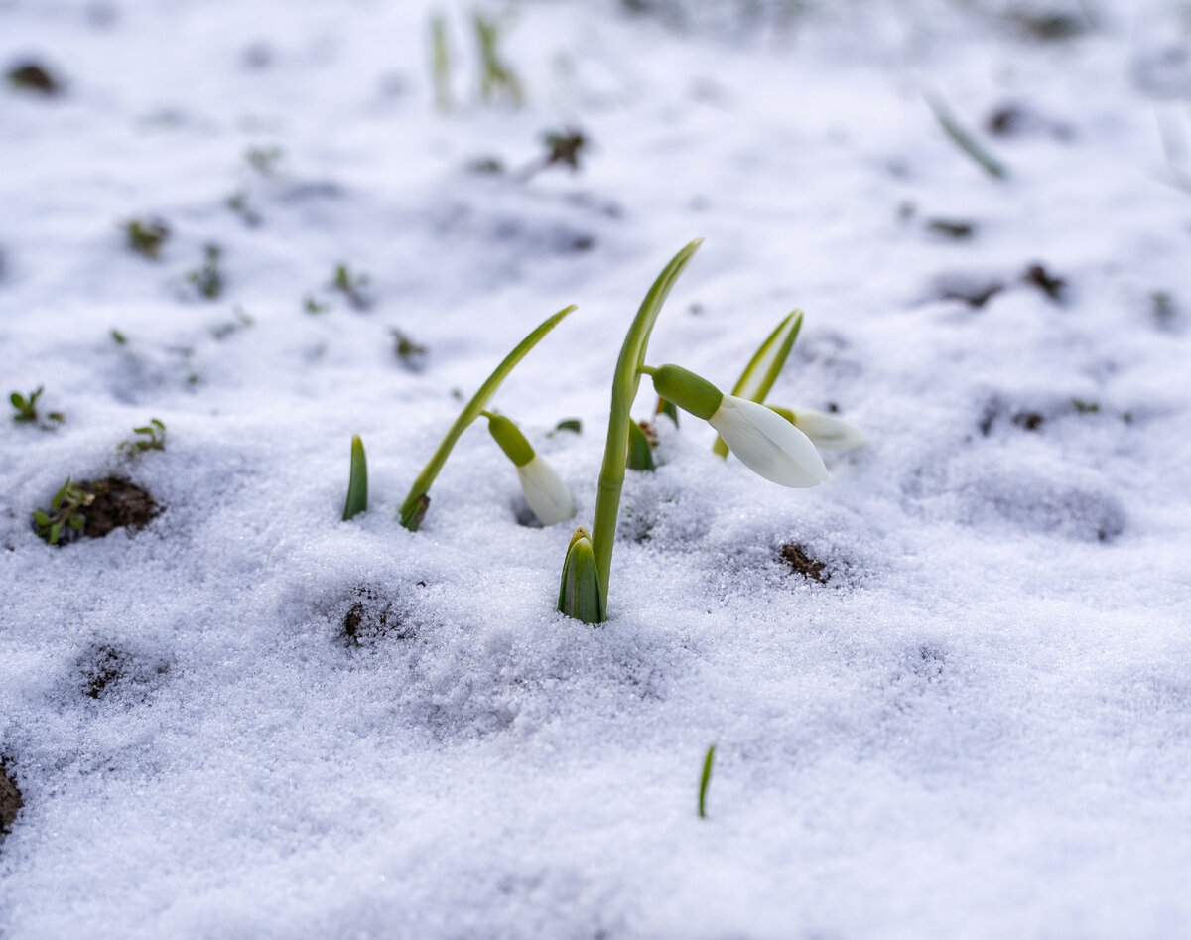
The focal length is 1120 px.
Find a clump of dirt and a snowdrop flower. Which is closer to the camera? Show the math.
Clump of dirt: at (117, 506), depth ~ 18.5 cm
Snowdrop flower: at (744, 428), depth ~ 14.9 cm
Comparison: 14.9 < 18.5
Closer to the camera: snowdrop flower
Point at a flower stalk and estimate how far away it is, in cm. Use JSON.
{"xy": [615, 453], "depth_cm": 15.1}
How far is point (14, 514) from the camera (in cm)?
18.3
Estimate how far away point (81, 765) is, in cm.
15.4
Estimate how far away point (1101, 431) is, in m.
0.215
